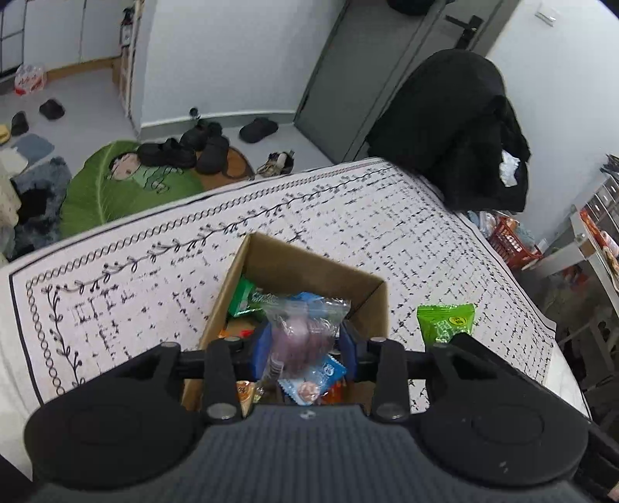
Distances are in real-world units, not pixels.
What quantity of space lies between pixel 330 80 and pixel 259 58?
41.1 cm

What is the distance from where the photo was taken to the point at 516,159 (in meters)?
0.631

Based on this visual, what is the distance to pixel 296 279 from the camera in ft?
1.016

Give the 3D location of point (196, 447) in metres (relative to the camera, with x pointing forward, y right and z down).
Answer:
(0.046, -0.023, 0.039)

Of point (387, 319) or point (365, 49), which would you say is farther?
point (365, 49)

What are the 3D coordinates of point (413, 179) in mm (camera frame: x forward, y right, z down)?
(640, 255, -190)

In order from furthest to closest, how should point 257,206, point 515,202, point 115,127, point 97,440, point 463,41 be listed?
point 115,127, point 463,41, point 515,202, point 257,206, point 97,440

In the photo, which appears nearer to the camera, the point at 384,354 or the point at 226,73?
the point at 384,354

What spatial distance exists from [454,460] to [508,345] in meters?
0.534

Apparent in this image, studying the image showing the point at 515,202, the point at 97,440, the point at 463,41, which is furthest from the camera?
the point at 463,41

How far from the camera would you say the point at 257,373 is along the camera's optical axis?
3.75 inches

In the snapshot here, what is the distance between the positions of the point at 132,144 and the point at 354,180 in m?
1.058

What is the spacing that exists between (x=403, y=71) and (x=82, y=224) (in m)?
1.395

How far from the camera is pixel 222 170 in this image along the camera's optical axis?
3.721 ft

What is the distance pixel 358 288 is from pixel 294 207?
0.199 metres

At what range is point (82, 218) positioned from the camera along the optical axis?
75.2 centimetres

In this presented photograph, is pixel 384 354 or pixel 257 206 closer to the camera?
pixel 384 354

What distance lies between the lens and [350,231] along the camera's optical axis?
0.466 m

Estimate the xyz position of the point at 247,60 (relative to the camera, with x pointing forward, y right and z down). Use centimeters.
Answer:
(109.4, -27.6, -92.2)

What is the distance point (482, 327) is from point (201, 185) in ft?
3.344

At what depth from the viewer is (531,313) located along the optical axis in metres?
0.512

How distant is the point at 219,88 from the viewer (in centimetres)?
113.9

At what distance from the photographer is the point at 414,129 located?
0.588 metres
